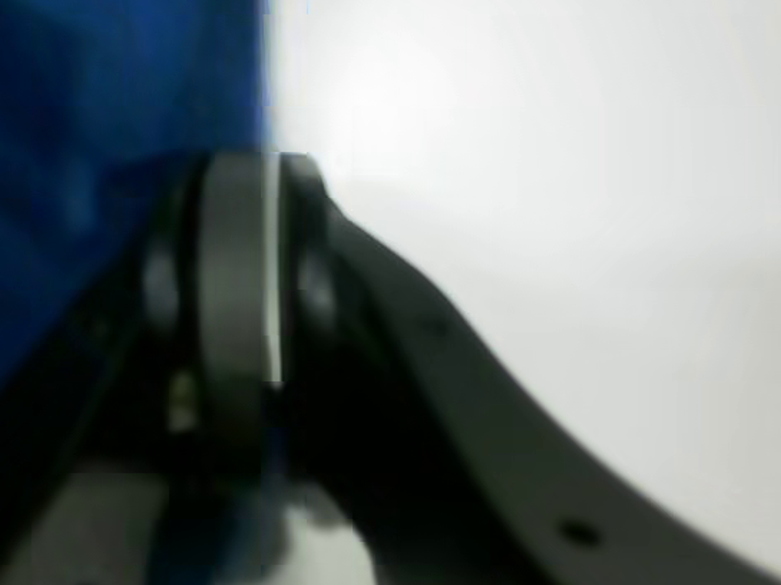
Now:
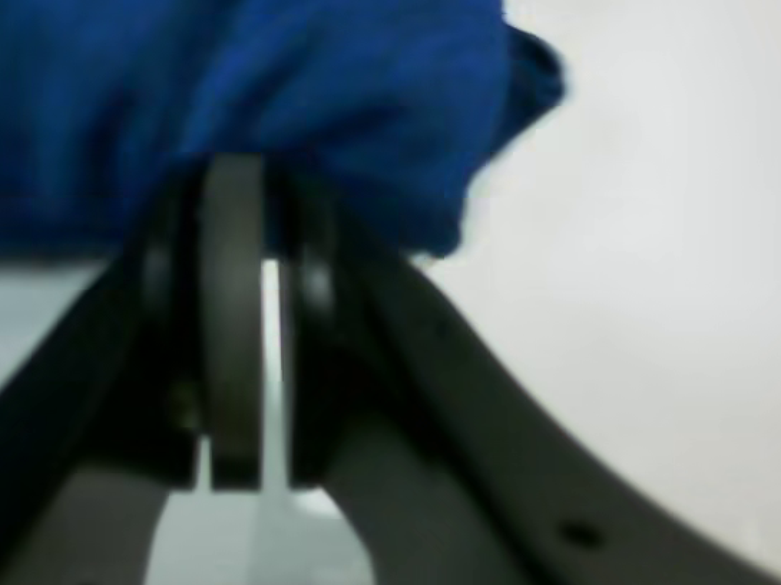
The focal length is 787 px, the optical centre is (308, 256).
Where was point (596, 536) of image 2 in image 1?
on the gripper
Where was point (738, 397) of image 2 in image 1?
out of view
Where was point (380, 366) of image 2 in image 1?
on the gripper
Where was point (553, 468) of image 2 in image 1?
on the gripper
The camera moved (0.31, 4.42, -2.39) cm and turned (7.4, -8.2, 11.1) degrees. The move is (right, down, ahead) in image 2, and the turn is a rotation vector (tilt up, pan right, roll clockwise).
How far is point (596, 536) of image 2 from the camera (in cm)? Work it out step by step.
Match in image 1: it moves with the camera, so can't triangulate
Estimated depth ~ 5.8 cm
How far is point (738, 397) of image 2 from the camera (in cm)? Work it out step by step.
Match in image 1: out of view, so can't triangulate
Estimated depth ~ 16.1 cm
